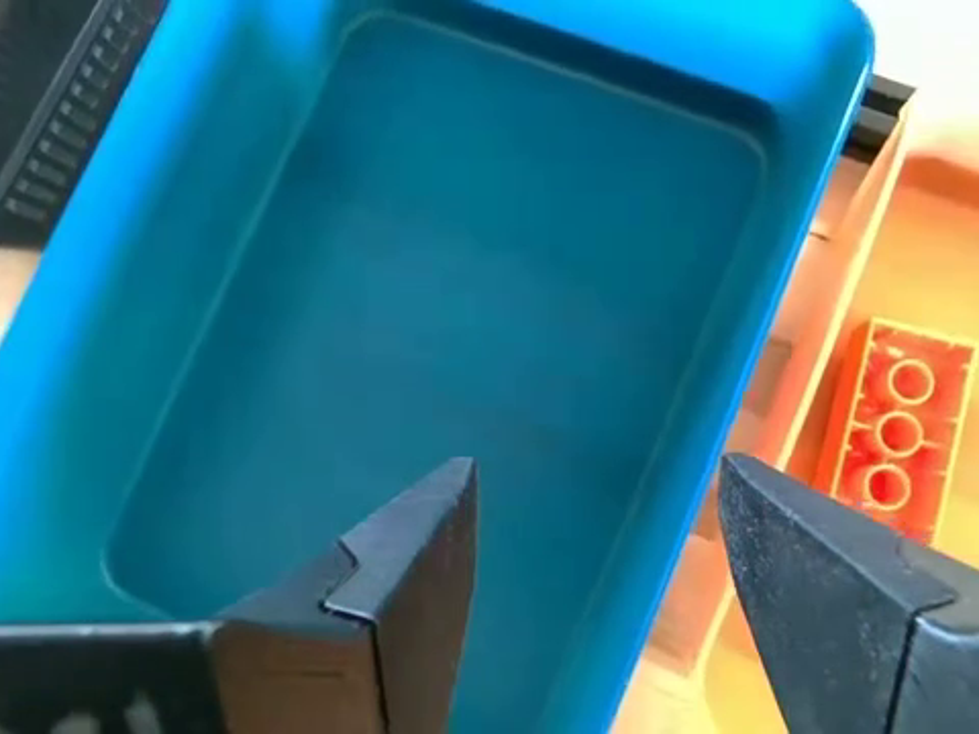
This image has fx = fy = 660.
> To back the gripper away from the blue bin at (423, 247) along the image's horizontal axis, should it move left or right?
Right
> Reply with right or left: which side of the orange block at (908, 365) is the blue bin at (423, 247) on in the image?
Left
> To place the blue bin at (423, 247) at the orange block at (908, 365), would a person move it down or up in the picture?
Down
